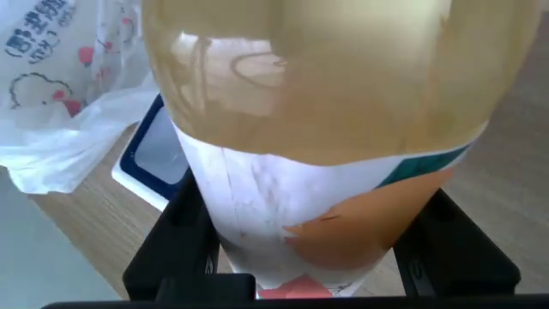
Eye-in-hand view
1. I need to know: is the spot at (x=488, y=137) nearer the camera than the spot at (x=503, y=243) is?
Nope
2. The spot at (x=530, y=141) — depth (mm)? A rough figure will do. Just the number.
241
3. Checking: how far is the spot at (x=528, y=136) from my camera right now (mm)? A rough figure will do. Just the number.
243
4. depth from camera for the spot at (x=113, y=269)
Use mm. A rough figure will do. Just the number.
259
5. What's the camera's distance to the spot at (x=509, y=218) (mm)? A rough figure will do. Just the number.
216
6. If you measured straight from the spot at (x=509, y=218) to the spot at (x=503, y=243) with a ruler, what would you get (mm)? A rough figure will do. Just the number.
21
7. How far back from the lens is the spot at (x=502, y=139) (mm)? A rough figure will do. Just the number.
246
